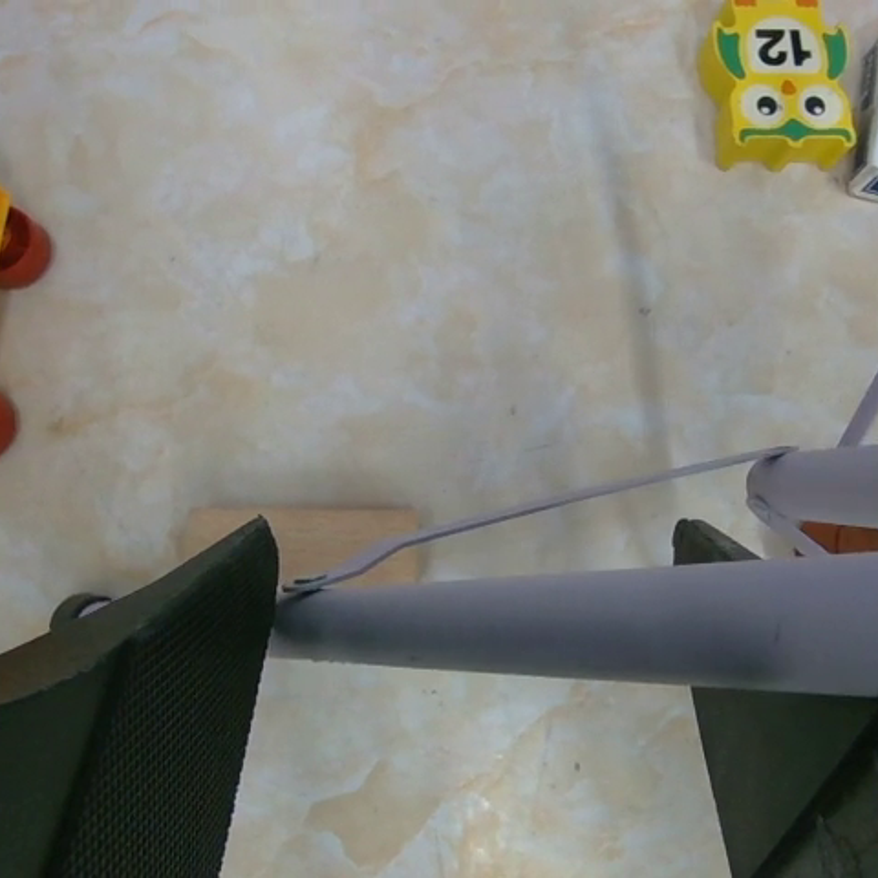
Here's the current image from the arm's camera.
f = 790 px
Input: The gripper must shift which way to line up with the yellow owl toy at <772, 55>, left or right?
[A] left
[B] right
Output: [B] right
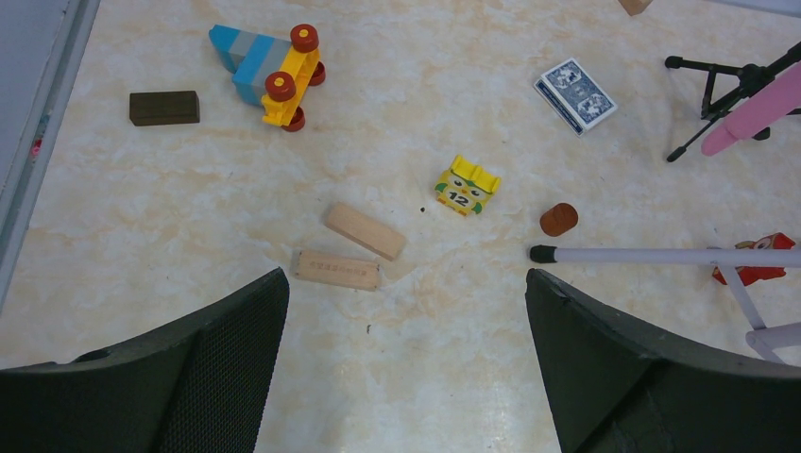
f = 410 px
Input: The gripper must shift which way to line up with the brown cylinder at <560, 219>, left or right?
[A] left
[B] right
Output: [B] right
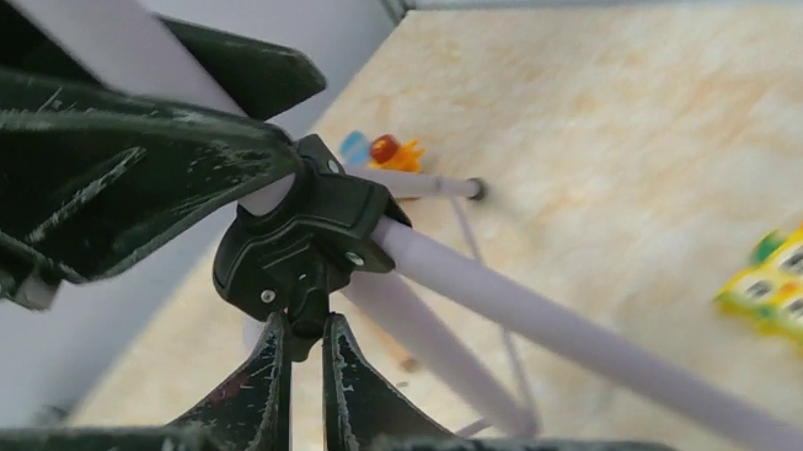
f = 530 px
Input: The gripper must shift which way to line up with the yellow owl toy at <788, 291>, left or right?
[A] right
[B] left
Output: [A] right
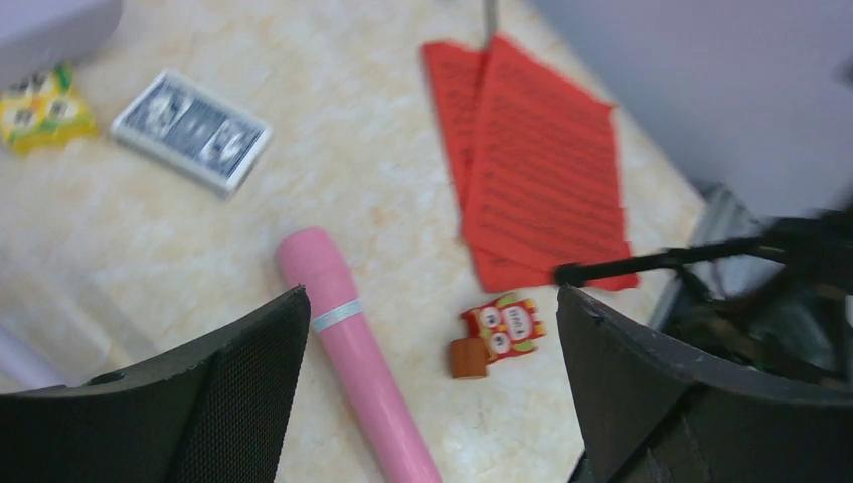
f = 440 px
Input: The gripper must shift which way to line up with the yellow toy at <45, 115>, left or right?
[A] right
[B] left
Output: [B] left
